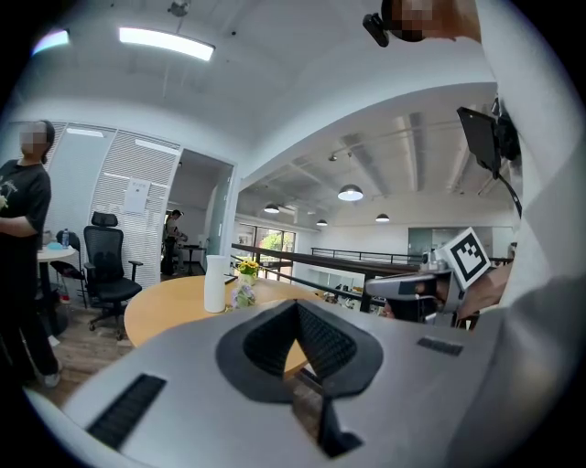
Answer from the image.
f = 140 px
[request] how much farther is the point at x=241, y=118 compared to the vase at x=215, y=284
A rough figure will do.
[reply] 150 cm.
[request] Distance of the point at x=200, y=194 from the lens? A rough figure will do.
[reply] 369 cm.
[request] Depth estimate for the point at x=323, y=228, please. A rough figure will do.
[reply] 677 cm.
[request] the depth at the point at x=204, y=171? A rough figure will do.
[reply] 352 cm.
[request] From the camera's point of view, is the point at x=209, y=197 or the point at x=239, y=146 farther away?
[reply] The point at x=209, y=197.
